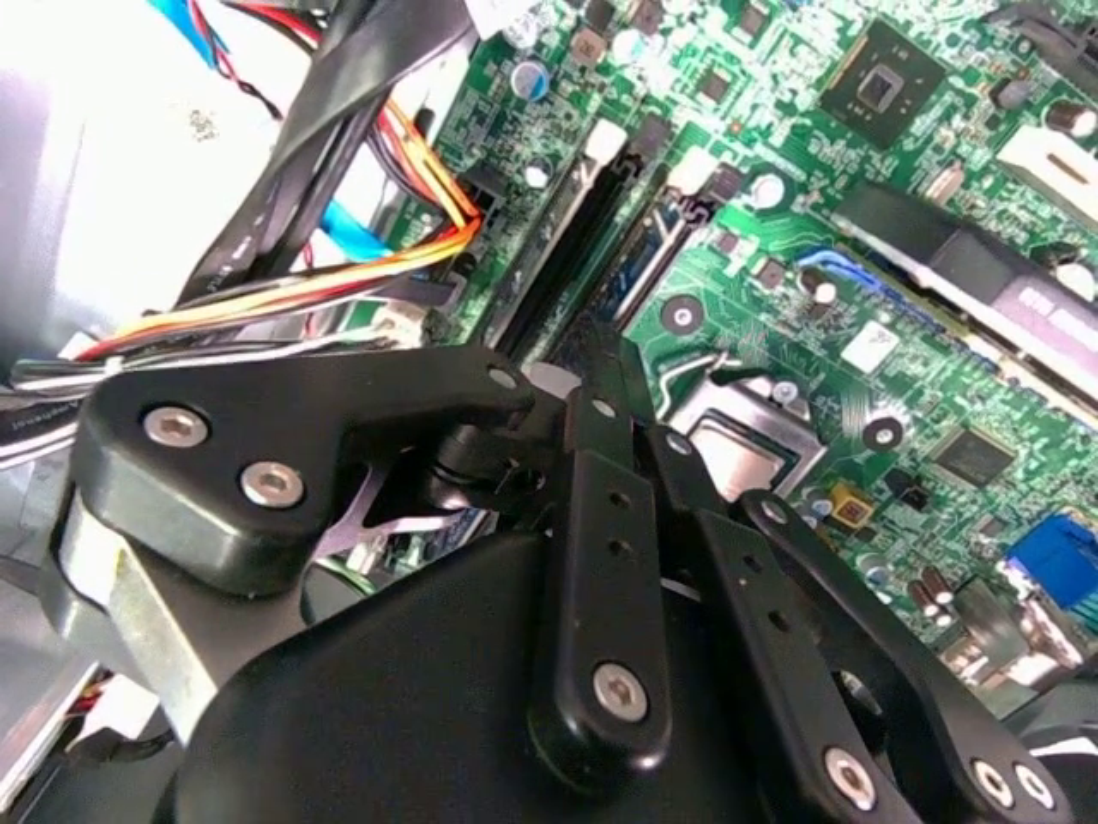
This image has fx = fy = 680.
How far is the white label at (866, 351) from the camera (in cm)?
18.4
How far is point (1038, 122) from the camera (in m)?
0.162
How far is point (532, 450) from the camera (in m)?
0.116
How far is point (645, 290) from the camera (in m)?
0.183
